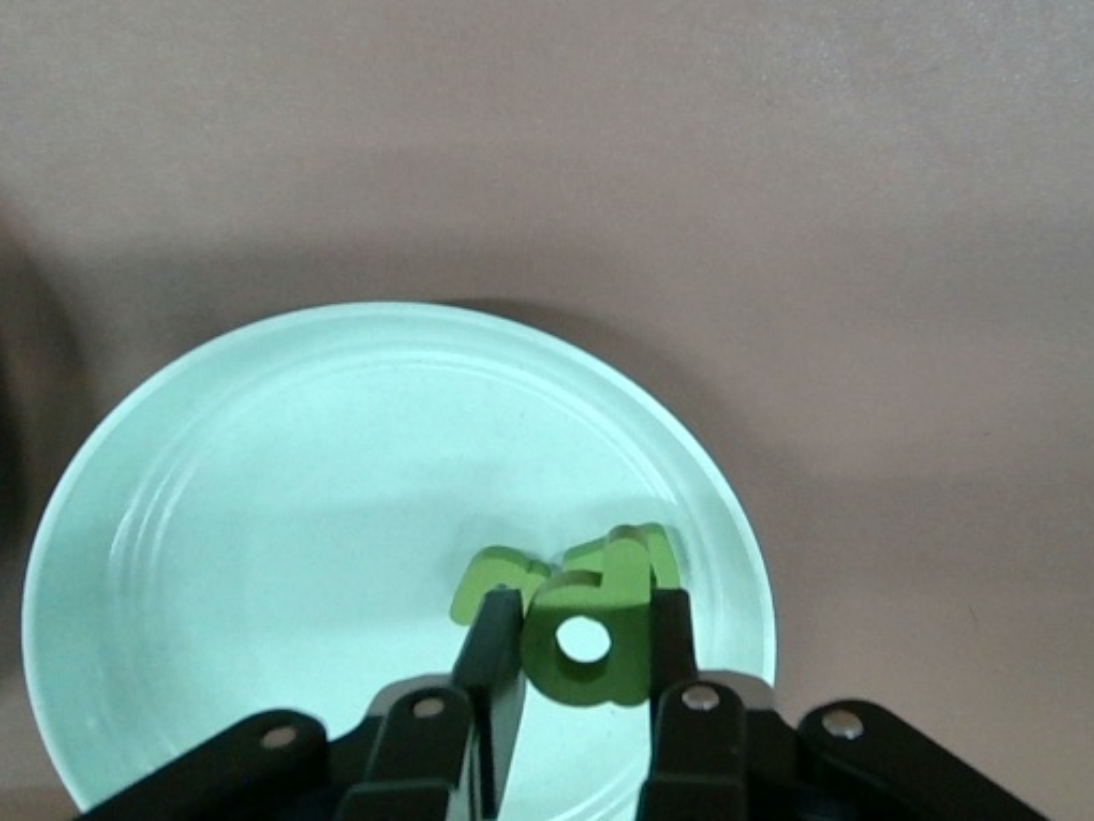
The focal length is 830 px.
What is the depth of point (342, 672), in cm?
24.5
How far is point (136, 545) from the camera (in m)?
0.23
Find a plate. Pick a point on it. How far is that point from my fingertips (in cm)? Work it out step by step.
Where the fingertips would meet: at (584, 633), depth ≈ 16.4 cm
Plate: at (260, 536), depth ≈ 23.5 cm
Ahead = object depth - fingertip depth = 23.5 - 16.4 = 7.1 cm
Right of the fingertips ≈ -9.7 cm
Down from the fingertips ≈ -0.1 cm
Straight-line distance = sqrt(ahead^2 + right^2 + down^2) = sqrt(7.1^2 + (-9.7)^2 + (-0.1)^2) = 12.0 cm
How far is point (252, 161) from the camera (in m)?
0.22
